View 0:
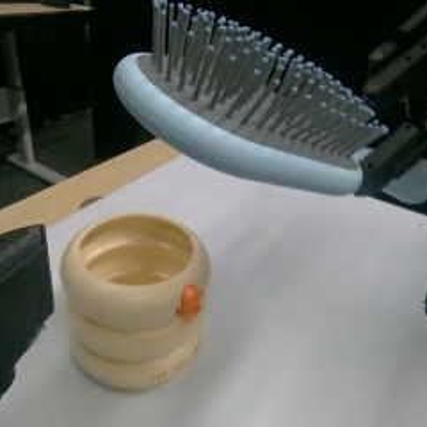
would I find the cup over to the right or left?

left

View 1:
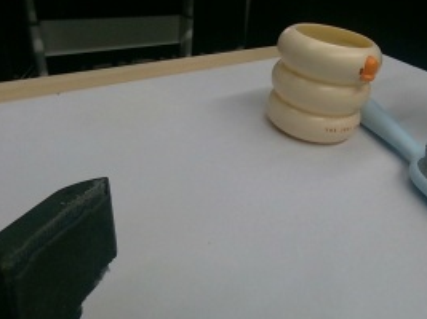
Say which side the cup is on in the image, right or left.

right

